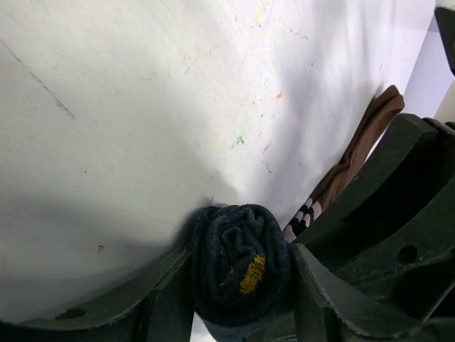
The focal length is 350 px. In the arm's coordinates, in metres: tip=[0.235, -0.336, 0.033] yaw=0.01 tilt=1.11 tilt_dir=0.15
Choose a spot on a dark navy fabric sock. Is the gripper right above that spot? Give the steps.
Dark navy fabric sock: at (242, 271)
Spot straight below the gripper: (202, 232)
Offset right in the image ≈ -0.017 m, ignoring height (the point only appears right of the landing spot because of the viewpoint)
Offset up in the image ≈ 0.011 m, ignoring height (the point only appears below the landing spot because of the viewpoint)
Image right, in the arm's axes = (cos(yaw), sin(yaw)) = (cos(0.01), sin(0.01)) = (1.000, 0.010)
Image up, in the arm's axes = (-sin(yaw), cos(yaw)) = (-0.010, 1.000)
Move = offset right · image right + offset up · image up = -0.017 · (1.000, 0.010) + 0.011 · (-0.010, 1.000) = (-0.017, 0.011) m
Goal = tip + move = (0.235, -0.336) + (-0.017, 0.011) = (0.218, -0.325) m
Length of the move = √((-0.017)² + 0.011²) = 0.02025 m
Lined up (within 0.02 m)? 0.02025 ≥ 0.02, so no
